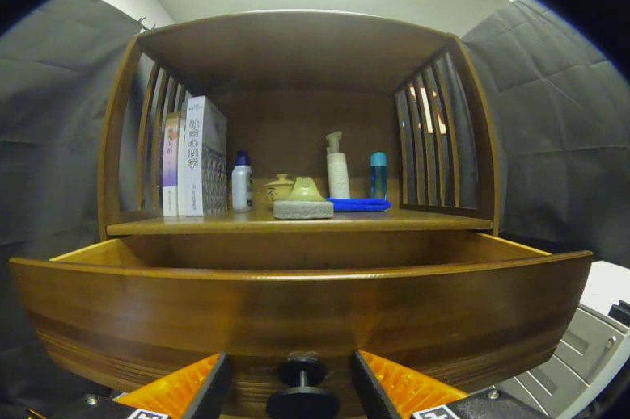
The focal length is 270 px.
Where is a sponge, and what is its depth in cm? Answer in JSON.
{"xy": [290, 209], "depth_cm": 30.6}
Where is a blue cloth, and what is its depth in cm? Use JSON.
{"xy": [348, 205], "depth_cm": 46.1}
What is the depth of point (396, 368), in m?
0.115
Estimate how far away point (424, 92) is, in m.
0.409
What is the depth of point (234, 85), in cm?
52.6
